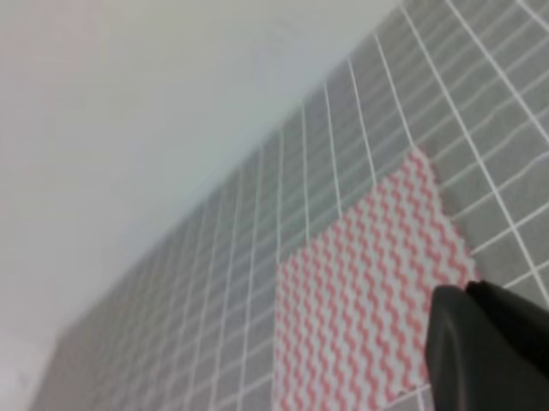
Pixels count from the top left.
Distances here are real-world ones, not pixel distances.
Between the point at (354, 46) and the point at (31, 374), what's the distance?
95.5 centimeters.

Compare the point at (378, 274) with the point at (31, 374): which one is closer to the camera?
The point at (378, 274).

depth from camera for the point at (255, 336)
53.1 centimeters.

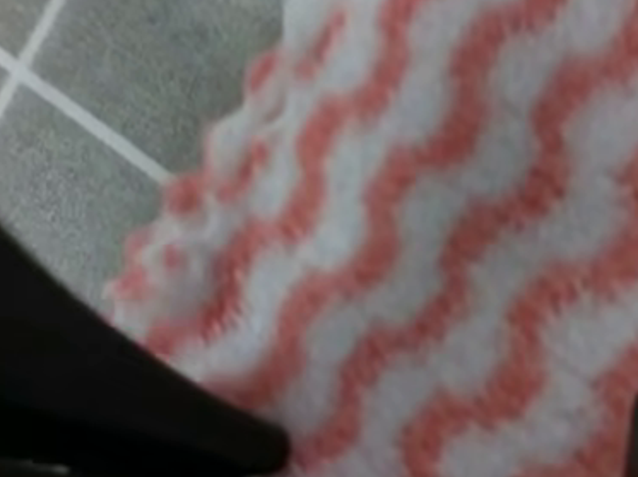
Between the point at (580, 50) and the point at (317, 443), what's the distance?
6.8 centimeters.

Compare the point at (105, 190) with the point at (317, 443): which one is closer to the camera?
The point at (317, 443).

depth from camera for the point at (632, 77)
14.5 centimeters.

